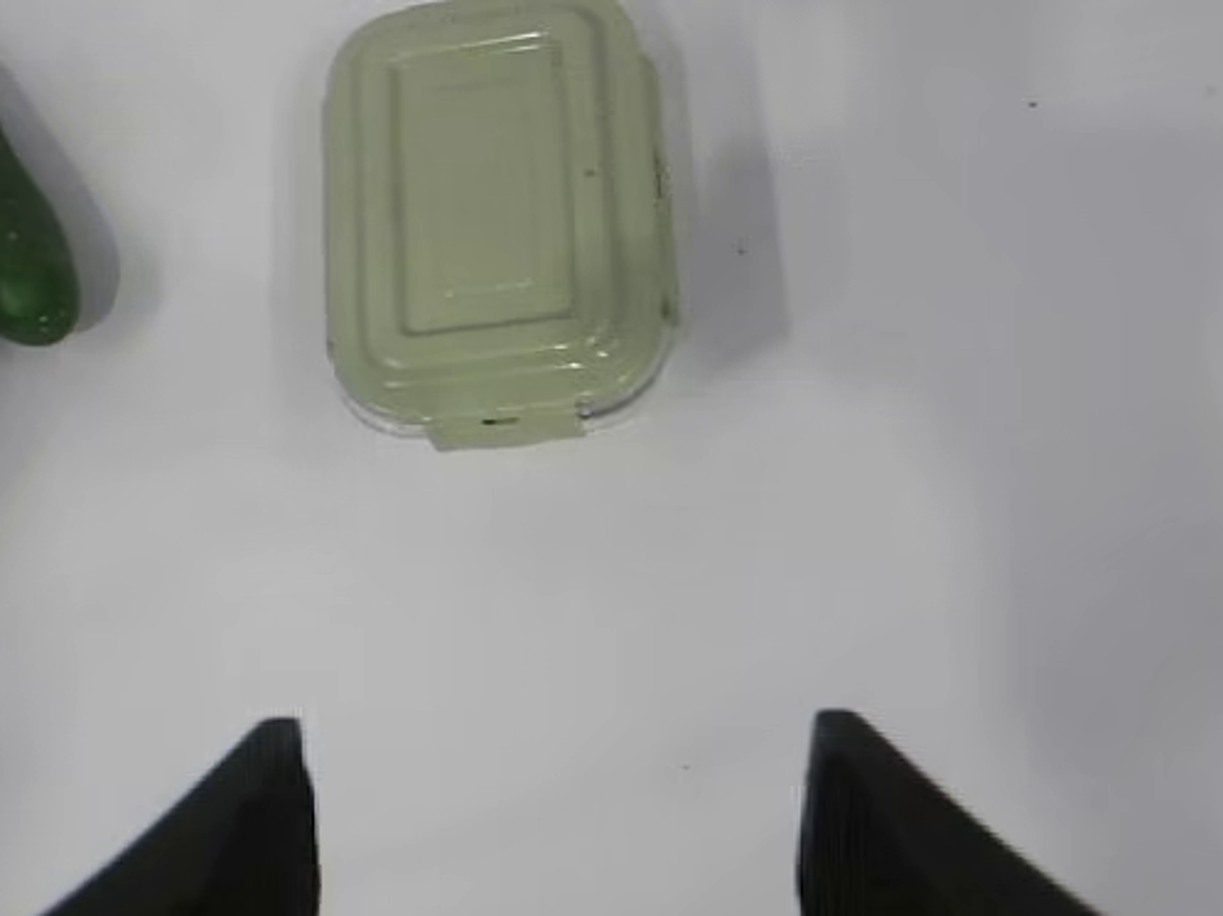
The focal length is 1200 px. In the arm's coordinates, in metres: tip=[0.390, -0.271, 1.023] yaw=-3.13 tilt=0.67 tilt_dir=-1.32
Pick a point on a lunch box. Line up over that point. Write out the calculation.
Lunch box: at (494, 207)
Going straight down, the gripper lands at: (685, 807)
Offset right in the picture ≈ -0.049 m
Offset up in the picture ≈ 0.175 m
Picture right, in the arm's axes = (cos(yaw), sin(yaw)) = (cos(-3.13), sin(-3.13)) = (-1.000, -0.012)
Picture up, in the arm's axes = (-sin(yaw), cos(yaw)) = (0.012, -1.000)
Move = offset right × picture right + offset up × picture up = -0.049 × (-1.000, -0.012) + 0.175 × (0.012, -1.000) = (0.051, -0.174) m
Target = tip + move = (0.390, -0.271) + (0.051, -0.174) = (0.441, -0.445) m
Length of the move = √(0.051² + (-0.174)²) = 0.181 m
Lined up before moving (within 0.02 m)? 0.181 ≥ 0.02, so no
